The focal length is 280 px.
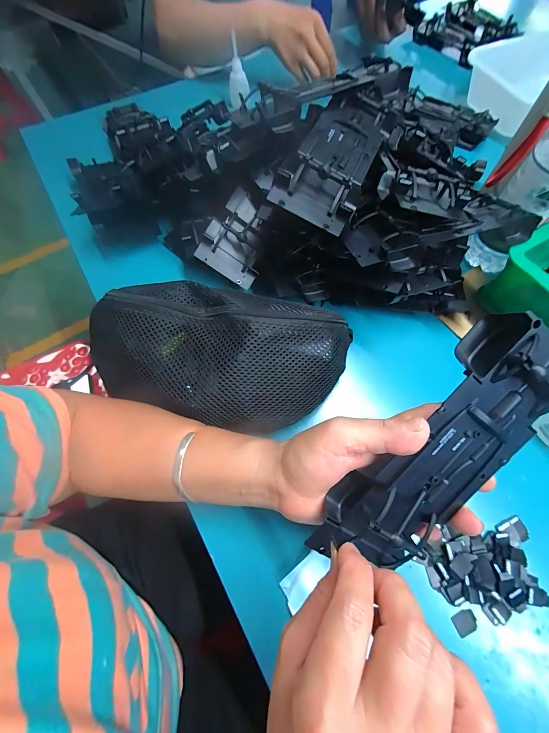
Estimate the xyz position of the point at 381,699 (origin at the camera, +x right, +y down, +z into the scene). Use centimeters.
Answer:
(4.2, 12.9, 10.9)

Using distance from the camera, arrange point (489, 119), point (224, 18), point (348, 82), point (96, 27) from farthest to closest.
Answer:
point (96, 27)
point (224, 18)
point (489, 119)
point (348, 82)

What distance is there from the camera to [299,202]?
253 mm

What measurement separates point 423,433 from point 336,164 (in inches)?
10.24

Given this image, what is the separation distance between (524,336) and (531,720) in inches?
11.15

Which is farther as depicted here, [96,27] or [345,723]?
[96,27]

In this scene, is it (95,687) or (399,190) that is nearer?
(95,687)

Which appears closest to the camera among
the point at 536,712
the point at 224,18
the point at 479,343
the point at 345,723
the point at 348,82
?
the point at 345,723

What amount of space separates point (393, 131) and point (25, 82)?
7.352 feet

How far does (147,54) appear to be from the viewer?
54.40 inches

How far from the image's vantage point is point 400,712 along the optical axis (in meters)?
0.11

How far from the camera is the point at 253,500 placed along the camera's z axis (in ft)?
0.69

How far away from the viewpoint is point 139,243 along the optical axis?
0.40 meters

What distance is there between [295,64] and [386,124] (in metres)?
0.30

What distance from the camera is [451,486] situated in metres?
0.18

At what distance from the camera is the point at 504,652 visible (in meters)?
0.21

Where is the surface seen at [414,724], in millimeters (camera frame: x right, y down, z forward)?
(56, 140, 111)

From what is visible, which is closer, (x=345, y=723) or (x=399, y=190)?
(x=345, y=723)

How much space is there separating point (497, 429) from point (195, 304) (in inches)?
10.14

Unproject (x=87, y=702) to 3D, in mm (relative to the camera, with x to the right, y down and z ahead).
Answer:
(-110, 199, 175)

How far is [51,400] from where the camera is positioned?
0.786ft

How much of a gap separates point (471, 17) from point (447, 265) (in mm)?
786

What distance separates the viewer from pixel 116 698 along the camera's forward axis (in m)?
0.19
